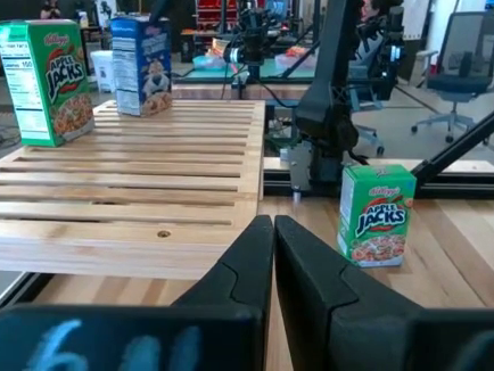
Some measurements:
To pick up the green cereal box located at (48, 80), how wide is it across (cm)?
8.0
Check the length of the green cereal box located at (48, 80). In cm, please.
12.1
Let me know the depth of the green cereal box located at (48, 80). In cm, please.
36.4
